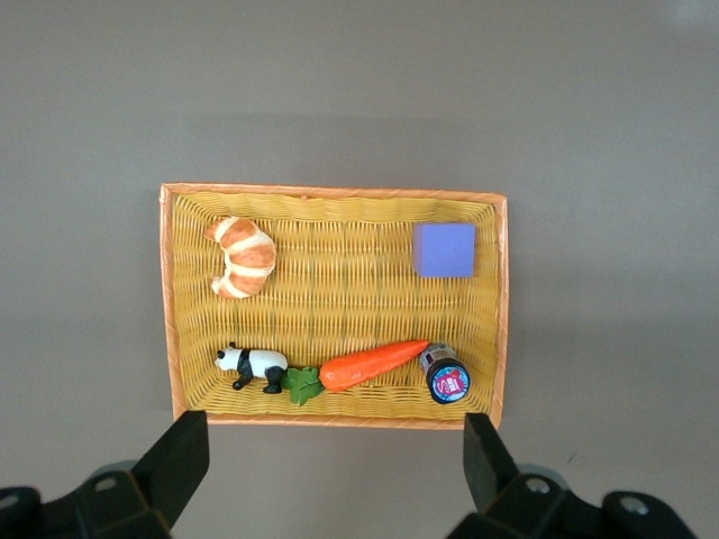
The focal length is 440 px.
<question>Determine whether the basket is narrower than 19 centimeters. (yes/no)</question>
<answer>no</answer>
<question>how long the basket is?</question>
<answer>approximately 39.4 centimeters</answer>
